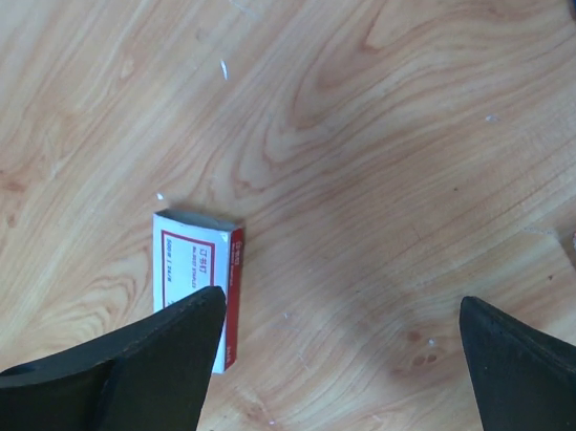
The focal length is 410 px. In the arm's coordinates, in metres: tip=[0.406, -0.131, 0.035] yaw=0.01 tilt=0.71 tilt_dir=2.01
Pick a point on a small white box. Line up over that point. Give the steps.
Small white box: pixel (196, 248)
Spot straight below the gripper: (356, 284)
Gap right in the picture ~ -0.064 m
Gap up in the picture ~ 0.014 m
Picture right, in the arm's axes = (cos(yaw), sin(yaw)) = (cos(0.01), sin(0.01)) = (1.000, 0.010)
Picture up, in the arm's axes = (-sin(yaw), cos(yaw)) = (-0.010, 1.000)
Move = gap right * picture right + gap up * picture up = -0.064 * (1.000, 0.010) + 0.014 * (-0.010, 1.000) = (-0.064, 0.013) m
Goal = tip + move = (0.406, -0.131) + (-0.064, 0.013) = (0.342, -0.118) m
Length of the move = sqrt((-0.064)**2 + 0.013**2) = 0.065 m
Already lined up (within 0.02 m)? 0.065 >= 0.02, so no
